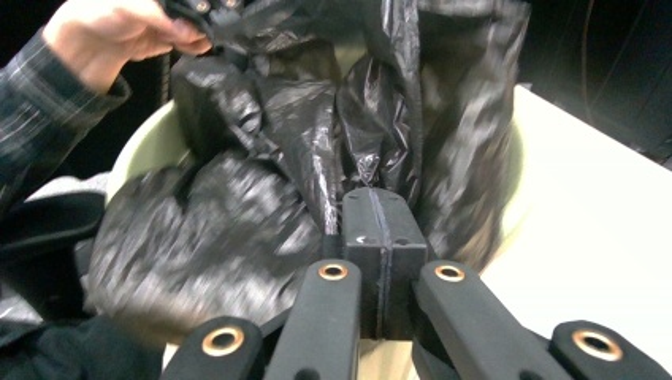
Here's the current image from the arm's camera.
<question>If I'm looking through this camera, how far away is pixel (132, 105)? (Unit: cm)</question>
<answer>115.3 cm</answer>
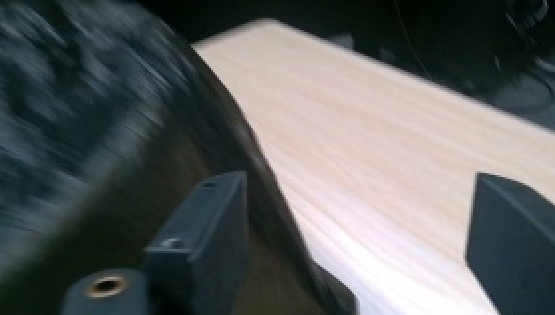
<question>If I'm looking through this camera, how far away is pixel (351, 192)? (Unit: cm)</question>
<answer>37.4 cm</answer>
